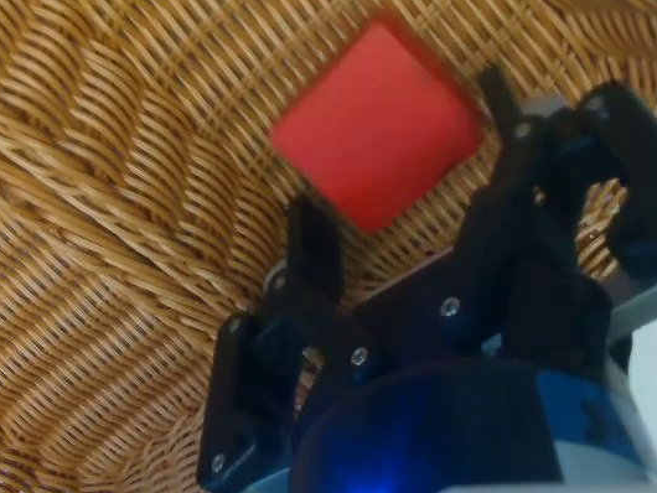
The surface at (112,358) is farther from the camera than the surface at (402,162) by 0.115 metres.
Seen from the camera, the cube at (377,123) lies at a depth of 0.246 metres.
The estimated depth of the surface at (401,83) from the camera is 0.239 metres.
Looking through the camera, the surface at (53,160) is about 0.253 metres away.
